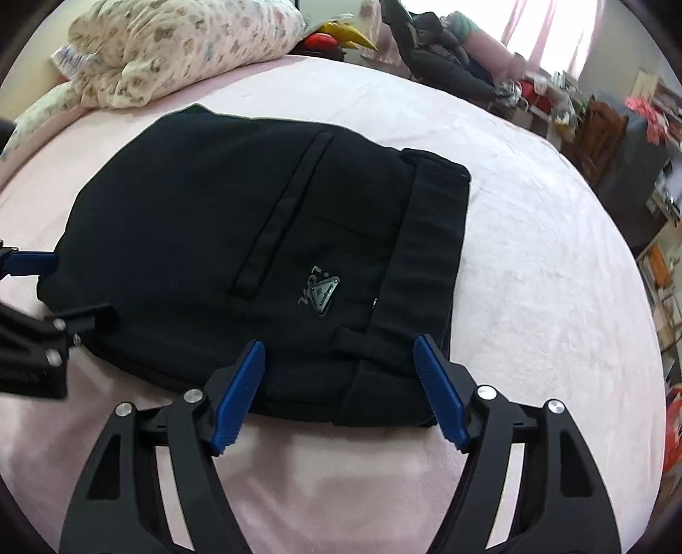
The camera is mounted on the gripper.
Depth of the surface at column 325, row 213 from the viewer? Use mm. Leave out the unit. 148
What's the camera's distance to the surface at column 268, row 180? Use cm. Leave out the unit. 15.4
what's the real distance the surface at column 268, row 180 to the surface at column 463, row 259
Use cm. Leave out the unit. 17.6
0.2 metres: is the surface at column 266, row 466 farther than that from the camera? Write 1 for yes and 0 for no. 0
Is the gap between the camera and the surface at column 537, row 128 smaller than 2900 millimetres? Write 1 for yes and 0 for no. 1
